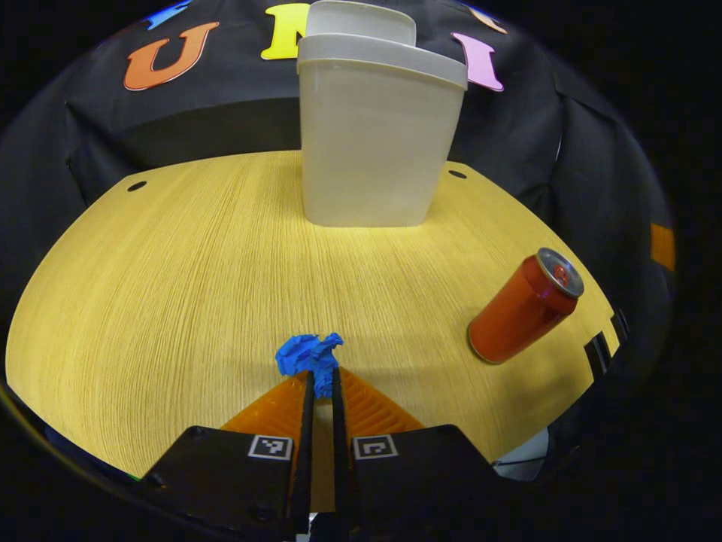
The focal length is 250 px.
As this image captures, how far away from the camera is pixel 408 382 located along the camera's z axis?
0.205 meters

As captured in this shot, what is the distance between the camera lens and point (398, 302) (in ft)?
0.891

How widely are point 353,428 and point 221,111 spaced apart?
80.5 centimetres

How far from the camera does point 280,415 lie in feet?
0.265

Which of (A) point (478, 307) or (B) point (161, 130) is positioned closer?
(A) point (478, 307)

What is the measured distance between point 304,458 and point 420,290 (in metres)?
0.255

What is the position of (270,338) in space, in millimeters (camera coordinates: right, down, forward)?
(-88, 76, 217)

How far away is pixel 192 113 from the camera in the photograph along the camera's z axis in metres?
0.426

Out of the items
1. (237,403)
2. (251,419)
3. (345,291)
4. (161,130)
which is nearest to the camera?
(251,419)

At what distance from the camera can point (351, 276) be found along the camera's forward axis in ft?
0.943

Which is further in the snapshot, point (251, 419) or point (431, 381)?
point (431, 381)

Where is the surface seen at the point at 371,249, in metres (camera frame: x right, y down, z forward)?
(0.016, -0.034, 0.332)

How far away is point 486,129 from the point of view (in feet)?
2.092

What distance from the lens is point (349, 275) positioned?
287mm

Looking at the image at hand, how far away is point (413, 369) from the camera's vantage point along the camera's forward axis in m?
0.215

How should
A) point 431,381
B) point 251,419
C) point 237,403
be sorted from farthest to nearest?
1. point 431,381
2. point 237,403
3. point 251,419

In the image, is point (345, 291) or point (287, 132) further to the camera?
point (287, 132)

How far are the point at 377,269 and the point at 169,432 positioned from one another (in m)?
0.318

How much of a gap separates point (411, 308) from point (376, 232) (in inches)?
5.94

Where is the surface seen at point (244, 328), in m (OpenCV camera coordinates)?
(-0.118, 0.067, 0.219)

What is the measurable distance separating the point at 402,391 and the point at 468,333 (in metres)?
0.113

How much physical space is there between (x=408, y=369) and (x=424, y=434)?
161 millimetres

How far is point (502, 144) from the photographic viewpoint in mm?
689
